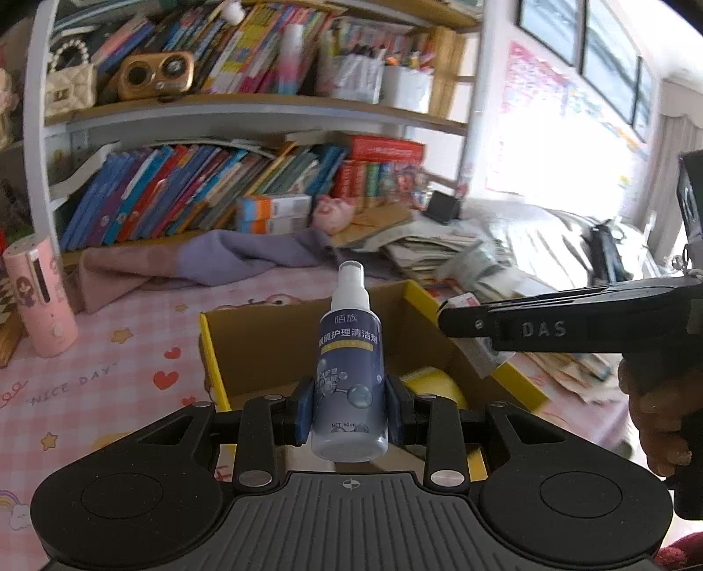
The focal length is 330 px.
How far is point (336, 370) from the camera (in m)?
0.13
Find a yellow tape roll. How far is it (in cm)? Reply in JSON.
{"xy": [433, 384], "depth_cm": 29.5}
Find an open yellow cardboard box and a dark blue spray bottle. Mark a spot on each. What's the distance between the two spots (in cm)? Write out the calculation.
Open yellow cardboard box: at (422, 303), depth ≈ 37.0 cm
Dark blue spray bottle: at (349, 378), depth ≈ 12.5 cm
Difference across the image ≈ 8.5 cm
Depth difference = 37.0 - 12.5 = 24.5 cm
Distance = √(difference across the image² + depth difference²) = √(8.5² + 24.5²) = 25.9 cm
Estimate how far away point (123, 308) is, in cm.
45.3
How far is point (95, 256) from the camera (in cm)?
44.4
